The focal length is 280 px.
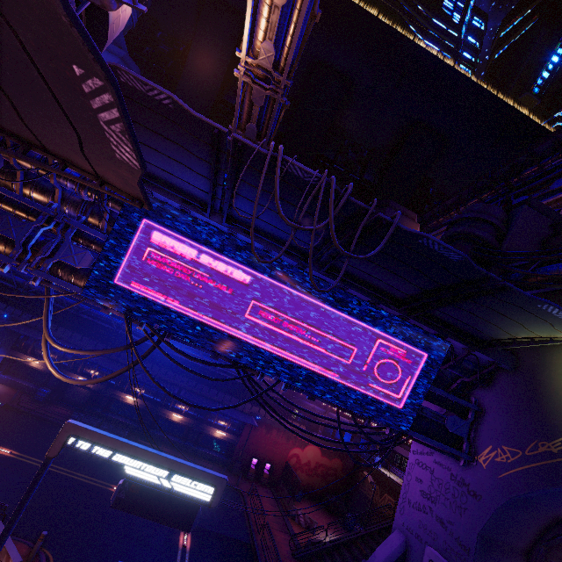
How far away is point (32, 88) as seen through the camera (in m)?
3.05

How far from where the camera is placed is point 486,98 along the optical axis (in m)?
60.7

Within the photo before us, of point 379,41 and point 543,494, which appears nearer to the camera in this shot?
point 543,494

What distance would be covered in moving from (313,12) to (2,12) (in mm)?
14628

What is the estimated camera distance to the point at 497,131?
59.9 metres

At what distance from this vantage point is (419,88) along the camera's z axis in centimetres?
5753

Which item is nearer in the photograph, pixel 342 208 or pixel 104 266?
pixel 342 208

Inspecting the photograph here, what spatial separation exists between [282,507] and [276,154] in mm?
31024

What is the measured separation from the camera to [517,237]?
16891 mm

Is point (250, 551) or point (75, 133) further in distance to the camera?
point (250, 551)

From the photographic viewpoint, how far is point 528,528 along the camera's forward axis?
11.4m

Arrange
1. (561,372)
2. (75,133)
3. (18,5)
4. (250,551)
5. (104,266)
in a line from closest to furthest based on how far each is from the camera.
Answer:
(18,5) → (75,133) → (104,266) → (561,372) → (250,551)

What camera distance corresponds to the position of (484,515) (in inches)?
449

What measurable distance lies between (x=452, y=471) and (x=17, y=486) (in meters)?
23.3

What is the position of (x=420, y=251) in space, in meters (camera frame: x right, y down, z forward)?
(4.09, -0.87, 8.27)

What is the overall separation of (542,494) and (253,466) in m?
26.5

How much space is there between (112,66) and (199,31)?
69.9m

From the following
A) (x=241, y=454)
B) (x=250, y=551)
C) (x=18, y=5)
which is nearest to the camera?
(x=18, y=5)

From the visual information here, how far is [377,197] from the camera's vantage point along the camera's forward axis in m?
67.2

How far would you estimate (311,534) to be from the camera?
23.8 meters

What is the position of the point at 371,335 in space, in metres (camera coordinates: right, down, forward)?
(3.73, 2.26, 11.55)

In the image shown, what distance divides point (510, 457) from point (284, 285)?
11602mm

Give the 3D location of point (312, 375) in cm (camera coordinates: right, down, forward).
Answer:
(126, 382, 1138)
